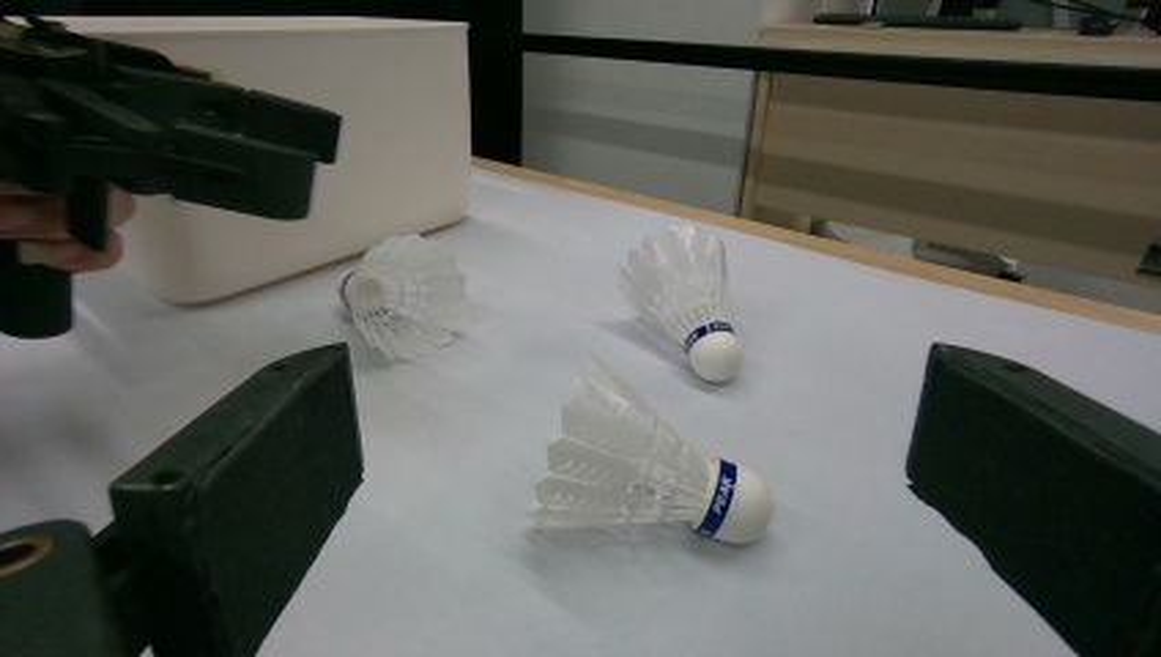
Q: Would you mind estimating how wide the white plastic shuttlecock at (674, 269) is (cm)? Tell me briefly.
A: 4.5 cm or so.
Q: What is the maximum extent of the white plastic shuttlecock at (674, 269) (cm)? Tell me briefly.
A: Looks like 6.8 cm.
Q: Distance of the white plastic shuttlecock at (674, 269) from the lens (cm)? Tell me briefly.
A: Looks like 30.5 cm.
